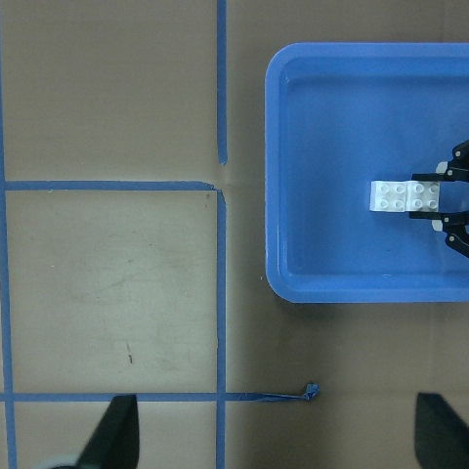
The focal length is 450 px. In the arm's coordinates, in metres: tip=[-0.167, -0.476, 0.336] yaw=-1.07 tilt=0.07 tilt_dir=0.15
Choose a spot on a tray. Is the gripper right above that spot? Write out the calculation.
Tray: pixel (360, 114)
Spot straight below the gripper: (250, 273)
Gap right in the image ≈ 0.121 m
Gap up in the image ≈ 0.172 m
Image right, in the arm's axes = (cos(yaw), sin(yaw)) = (cos(-1.07), sin(-1.07)) = (0.480, -0.877)
Image up, in the arm's axes = (-sin(yaw), cos(yaw)) = (0.877, 0.480)
Move = gap right × image right + gap up × image up = 0.121 × (0.480, -0.877) + 0.172 × (0.877, 0.480) = (0.209, -0.024) m
New position = tip + move = (-0.167, -0.476) + (0.209, -0.024) = (0.042, -0.500) m
Distance to move = √(0.209² + (-0.024)²) = 0.210 m
Lined up (within 0.02 m)? 0.210 ≥ 0.02, so no
